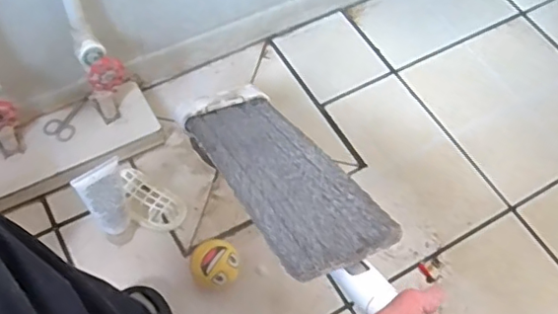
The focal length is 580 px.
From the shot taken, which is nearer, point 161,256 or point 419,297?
point 419,297

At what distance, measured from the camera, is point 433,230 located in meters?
0.851

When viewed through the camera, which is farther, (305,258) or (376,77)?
(376,77)

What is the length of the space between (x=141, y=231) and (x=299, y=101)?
0.330m

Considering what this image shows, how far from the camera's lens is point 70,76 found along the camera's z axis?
844 millimetres

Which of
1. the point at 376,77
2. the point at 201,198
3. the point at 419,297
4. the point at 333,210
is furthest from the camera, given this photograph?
the point at 376,77

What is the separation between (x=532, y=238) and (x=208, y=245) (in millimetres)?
469

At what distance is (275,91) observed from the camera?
0.966m

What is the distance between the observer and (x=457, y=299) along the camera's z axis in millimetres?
808

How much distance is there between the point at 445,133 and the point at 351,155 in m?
0.160

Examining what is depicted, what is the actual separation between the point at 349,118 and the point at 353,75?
9.4cm

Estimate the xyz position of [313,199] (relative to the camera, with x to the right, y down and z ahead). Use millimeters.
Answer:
(33, 42, 563)

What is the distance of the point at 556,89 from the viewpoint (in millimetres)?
986

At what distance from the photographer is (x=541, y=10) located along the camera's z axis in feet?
3.552

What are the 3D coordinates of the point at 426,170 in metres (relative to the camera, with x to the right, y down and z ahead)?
(0.230, 0.021, 0.900)

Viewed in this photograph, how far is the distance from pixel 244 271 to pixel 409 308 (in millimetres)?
399

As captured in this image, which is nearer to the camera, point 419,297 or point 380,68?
point 419,297

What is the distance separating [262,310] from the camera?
0.765m

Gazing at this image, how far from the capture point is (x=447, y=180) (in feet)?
2.932

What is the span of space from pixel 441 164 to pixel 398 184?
0.079 meters

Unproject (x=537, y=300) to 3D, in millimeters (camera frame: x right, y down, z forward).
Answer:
(355, 197, 792)

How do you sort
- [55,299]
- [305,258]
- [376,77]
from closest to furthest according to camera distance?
[55,299]
[305,258]
[376,77]

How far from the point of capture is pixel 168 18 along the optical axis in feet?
2.821
